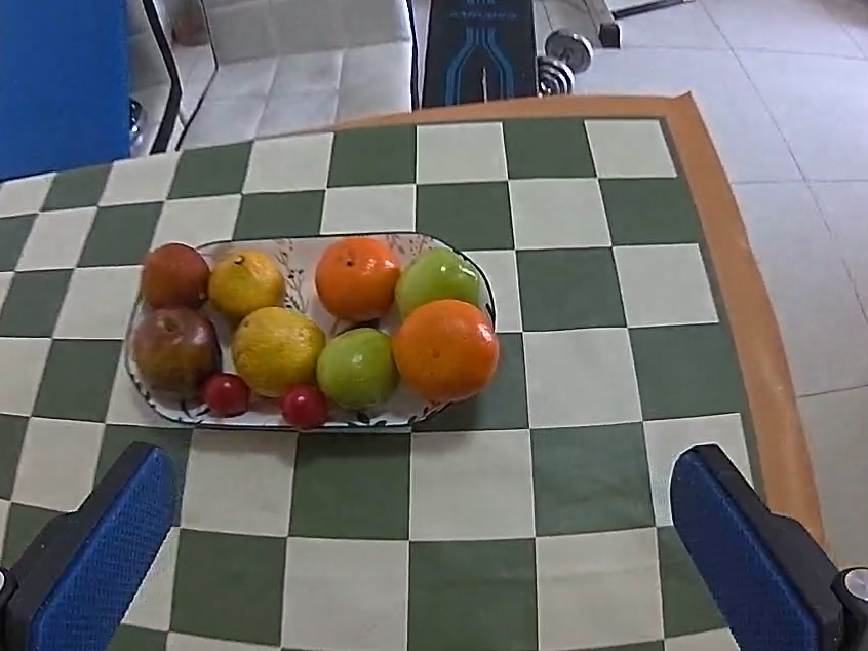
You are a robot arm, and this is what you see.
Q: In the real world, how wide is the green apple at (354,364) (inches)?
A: Roughly 2.0in
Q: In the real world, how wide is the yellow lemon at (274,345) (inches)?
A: Roughly 2.3in
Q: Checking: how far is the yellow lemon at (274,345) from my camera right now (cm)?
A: Roughly 39.7cm
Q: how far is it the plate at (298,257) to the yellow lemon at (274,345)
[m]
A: Roughly 0.112m
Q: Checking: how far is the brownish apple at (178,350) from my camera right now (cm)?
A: Roughly 40.3cm
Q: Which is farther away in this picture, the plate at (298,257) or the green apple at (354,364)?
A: The plate
